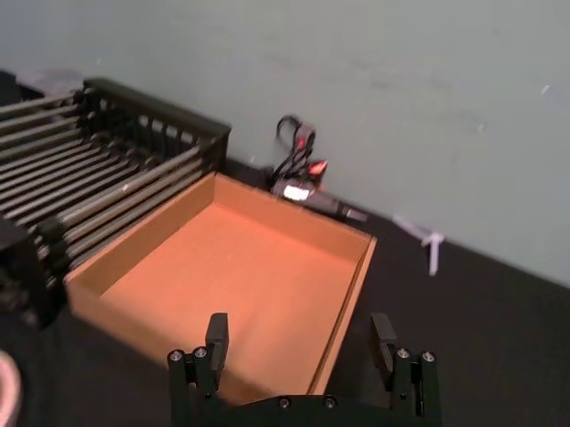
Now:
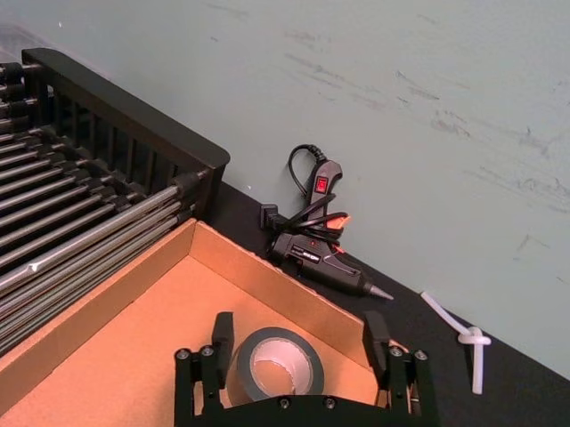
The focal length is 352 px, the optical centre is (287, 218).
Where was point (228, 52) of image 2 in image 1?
[222, 58]
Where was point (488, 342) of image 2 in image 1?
[441, 239]
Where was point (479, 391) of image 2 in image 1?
[434, 270]
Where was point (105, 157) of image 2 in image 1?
[145, 146]
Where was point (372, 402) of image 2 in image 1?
[351, 277]
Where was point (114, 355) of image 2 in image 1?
[173, 257]
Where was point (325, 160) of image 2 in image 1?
[302, 124]
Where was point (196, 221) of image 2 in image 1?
[215, 174]
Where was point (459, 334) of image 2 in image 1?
[421, 241]
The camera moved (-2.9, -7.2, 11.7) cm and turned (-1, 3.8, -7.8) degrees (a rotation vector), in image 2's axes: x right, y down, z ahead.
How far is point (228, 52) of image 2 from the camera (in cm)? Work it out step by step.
Match in image 1: (222, 58)
Lens distortion: small
With the camera's turn undone = (222, 58) rotated by (1, -3.8, 7.8) degrees = (220, 39)
Shift in y = 39 − 52 = -13 px
Pixels from centre = 39 − 218 = -179 px
Depth = (focal length × move down − pixels from centre × move ahead) / shift = (352 × (-7.2) − (-179) × 11.7) / (-13) = (-2534.4 − (-2094.3)) / (-13) = -440.1 / (-13) = 33.9 cm
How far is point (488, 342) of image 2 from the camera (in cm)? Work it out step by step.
Match in image 1: (441, 239)
Lens distortion: small
With the camera's turn undone = (441, 239) rotated by (1, -3.8, 7.8) degrees = (410, 251)
Shift in y = 251 − 342 = -91 px
Pixels from centre = 251 − 218 = 33 px
Depth = (focal length × move down − pixels from centre × move ahead) / shift = (352 × (-7.2) − 33 × 11.7) / (-91) = (-2534.4 − 386.1) / (-91) = -2920.5 / (-91) = 32.1 cm
